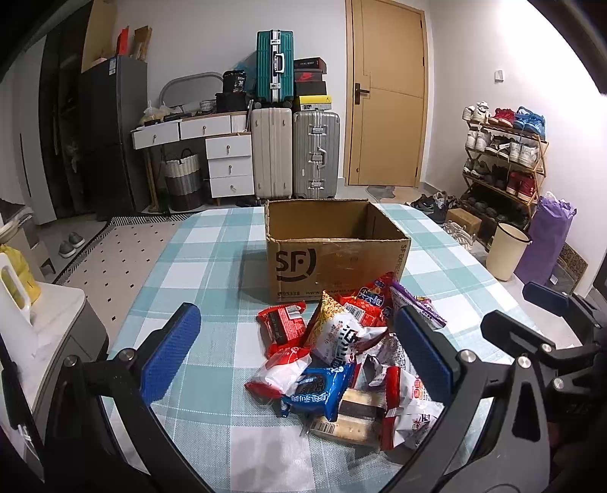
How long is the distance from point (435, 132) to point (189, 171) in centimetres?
264.8

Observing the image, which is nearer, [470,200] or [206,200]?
[470,200]

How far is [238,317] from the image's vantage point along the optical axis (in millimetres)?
333

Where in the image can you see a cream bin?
[507,256]

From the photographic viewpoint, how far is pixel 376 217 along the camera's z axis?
449 mm

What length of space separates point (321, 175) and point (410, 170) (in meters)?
1.374

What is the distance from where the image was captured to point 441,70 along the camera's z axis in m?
1.789

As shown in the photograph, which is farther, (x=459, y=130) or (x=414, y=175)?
(x=414, y=175)

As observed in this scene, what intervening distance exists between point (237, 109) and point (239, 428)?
1.895 m

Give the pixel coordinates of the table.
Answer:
(197,266)

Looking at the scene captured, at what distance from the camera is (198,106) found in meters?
1.709

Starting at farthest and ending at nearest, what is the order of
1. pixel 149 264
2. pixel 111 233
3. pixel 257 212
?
pixel 111 233 → pixel 149 264 → pixel 257 212

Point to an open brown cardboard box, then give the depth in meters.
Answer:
(334, 250), 0.334 meters

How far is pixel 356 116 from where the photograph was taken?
7.044 ft

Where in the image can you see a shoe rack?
(505,159)

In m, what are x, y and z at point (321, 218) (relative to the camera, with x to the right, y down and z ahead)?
(0.045, -0.046, 0.489)

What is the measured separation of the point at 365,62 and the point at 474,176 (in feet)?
5.161

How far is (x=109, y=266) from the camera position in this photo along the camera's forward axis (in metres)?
1.155

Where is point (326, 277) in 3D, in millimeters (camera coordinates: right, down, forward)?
(41, 55, 355)

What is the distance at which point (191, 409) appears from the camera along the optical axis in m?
0.196

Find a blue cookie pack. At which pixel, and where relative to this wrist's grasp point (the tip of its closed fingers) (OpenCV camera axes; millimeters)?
(319,391), offset (19, 109, 60)

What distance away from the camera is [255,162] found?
69.59 inches
